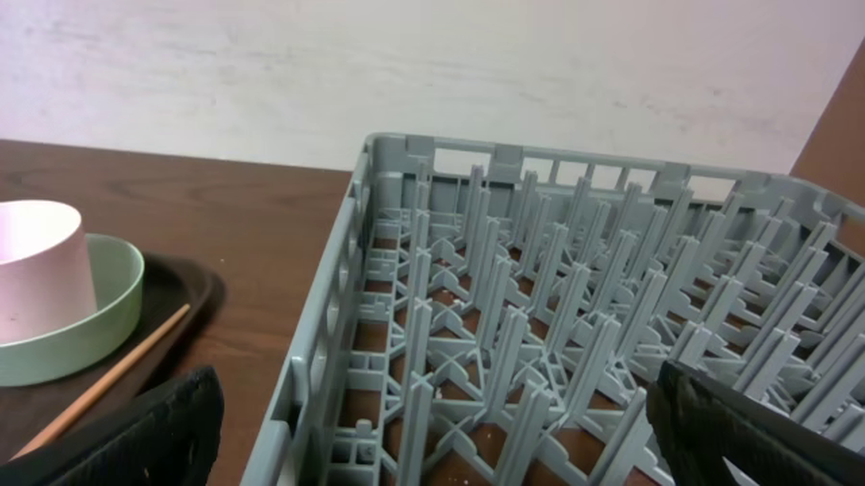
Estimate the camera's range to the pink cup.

25 cm

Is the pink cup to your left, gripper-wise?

Yes

